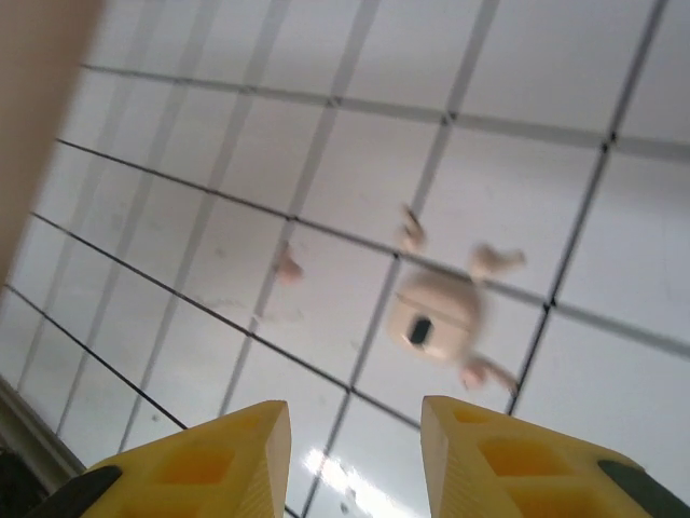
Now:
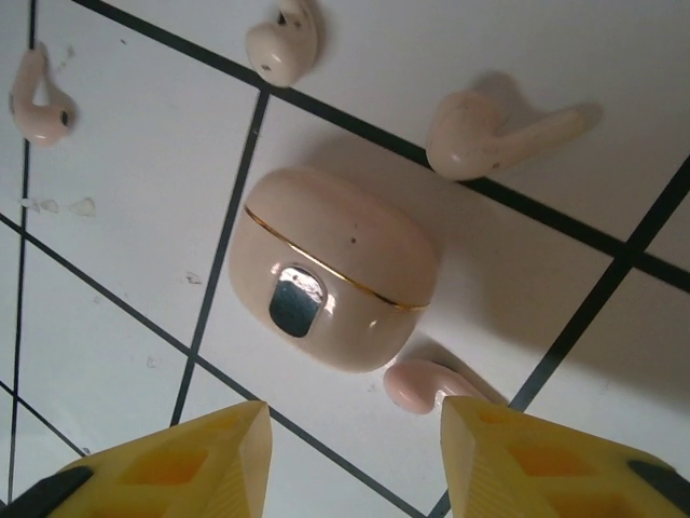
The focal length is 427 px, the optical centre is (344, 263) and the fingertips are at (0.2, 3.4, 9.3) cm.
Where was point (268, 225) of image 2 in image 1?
[409, 300]
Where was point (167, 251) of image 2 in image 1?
[340, 332]
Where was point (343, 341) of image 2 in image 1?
[443, 346]
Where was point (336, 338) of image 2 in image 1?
[440, 345]
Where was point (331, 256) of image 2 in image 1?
[438, 308]
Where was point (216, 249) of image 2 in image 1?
[369, 327]
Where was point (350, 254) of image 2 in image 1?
[445, 306]
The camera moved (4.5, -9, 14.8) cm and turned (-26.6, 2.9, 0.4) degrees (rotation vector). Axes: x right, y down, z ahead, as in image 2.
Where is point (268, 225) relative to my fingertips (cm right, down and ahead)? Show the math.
In image 1: (409, 300)
Lens distortion: small
With the camera's turn undone = (409, 300) rotated by (26.6, -2.9, -0.4) degrees = (390, 94)
Disparity in y = 94 - 225 = -131 px
Pixels from centre = 94 - 263 = -169 px
Depth = (focal length · move down - pixels from centre · move ahead) / disparity = (427 · (-9) - (-169) · 14.8) / (-131) = (-3843 - (-2501.2)) / (-131) = -1341.8 / (-131) = 10.2 cm
Right of the camera = (x - centre x) · depth / focal length = (268 - 344) · 10.2 / 427 = -1.8 cm
Down from the camera = (y - centre y) · depth / focal length = (225 - 263) · 10.2 / 427 = -0.9 cm
Offset = (right, down, depth) - fingertips = (-1.8, -0.9, 10.2) - (0.2, 3.4, 9.3) = (-2.0, -4.3, 0.9) cm
Between the fingers? no
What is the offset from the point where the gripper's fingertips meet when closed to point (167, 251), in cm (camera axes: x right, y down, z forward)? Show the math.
In image 1: (340, 332)
Lens distortion: small
With the camera's turn undone = (340, 332) rotated by (26.6, -2.9, -0.4) degrees = (317, 129)
Disparity in x = 317 - 167 = 150 px
Pixels from centre = 317 - 344 = -27 px
Depth = (focal length · move right - pixels from centre · move ahead) / disparity = (427 · 4.5 - (-27) · 14.8) / 150 = (1921.5 - (-399.6)) / 150 = 2321.1 / 150 = 15.5 cm
Right of the camera = (x - centre x) · depth / focal length = (167 - 344) · 15.5 / 427 = -6.4 cm
Down from the camera = (y - centre y) · depth / focal length = (251 - 263) · 15.5 / 427 = -0.4 cm
Offset = (right, down, depth) - fingertips = (-6.4, -0.4, 15.5) - (0.2, 3.4, 9.3) = (-6.6, -3.8, 6.2) cm
Between the fingers? no
